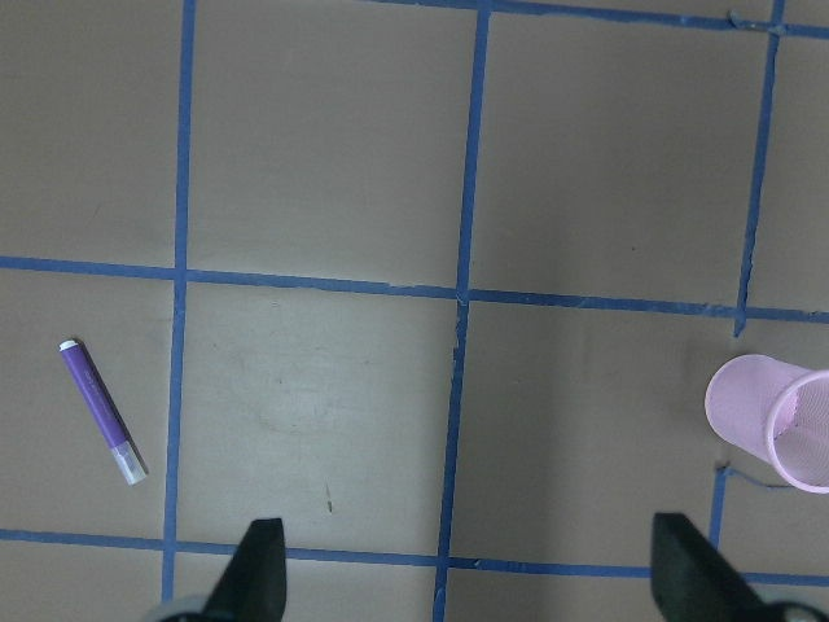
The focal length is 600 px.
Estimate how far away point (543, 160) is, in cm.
50.4
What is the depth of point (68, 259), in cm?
50.6
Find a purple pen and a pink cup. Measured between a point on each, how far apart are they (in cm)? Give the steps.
Purple pen: at (75, 359), depth: about 50.6 cm
Pink cup: at (767, 404), depth: about 43.4 cm
Difference across the image: about 54.2 cm
Depth difference = 50.6 - 43.4 = 7.2 cm
Total distance = sqrt(difference across the image^2 + depth difference^2) = sqrt(54.2^2 + 7.2^2) = 54.7 cm
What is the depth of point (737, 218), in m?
0.511
